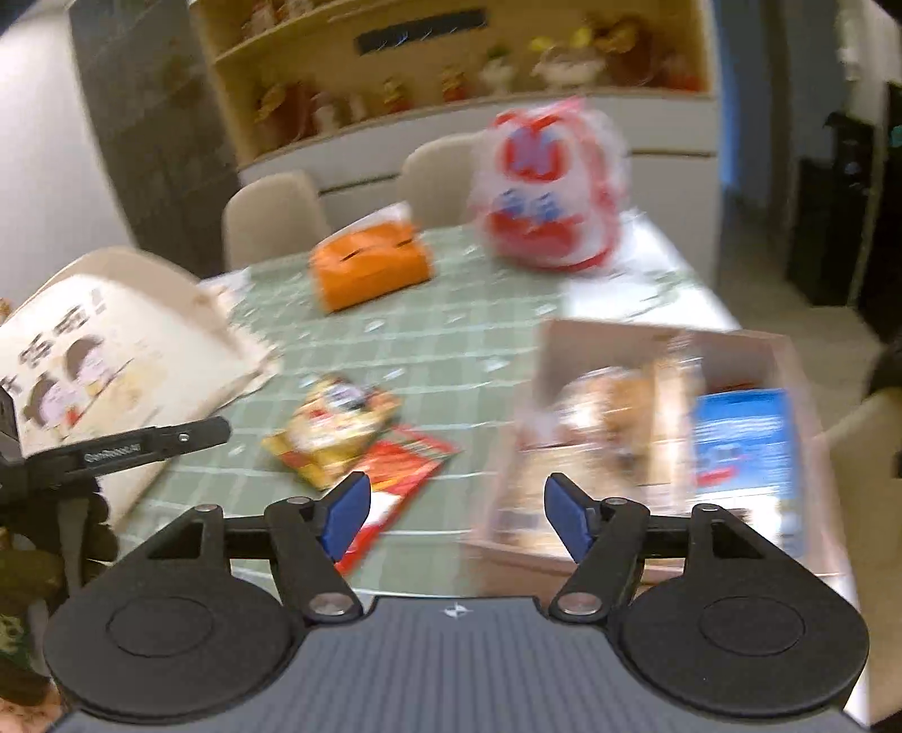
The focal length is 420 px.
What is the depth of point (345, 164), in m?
1.241
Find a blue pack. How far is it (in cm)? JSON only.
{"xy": [744, 446], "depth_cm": 22.1}
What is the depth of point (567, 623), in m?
0.053
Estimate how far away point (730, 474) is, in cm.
21.5
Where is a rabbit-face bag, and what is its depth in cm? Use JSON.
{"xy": [550, 198], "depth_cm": 44.7}
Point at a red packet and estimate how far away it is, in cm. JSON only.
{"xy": [403, 468], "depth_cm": 30.9}
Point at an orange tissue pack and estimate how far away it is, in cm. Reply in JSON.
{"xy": [370, 271], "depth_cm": 51.4}
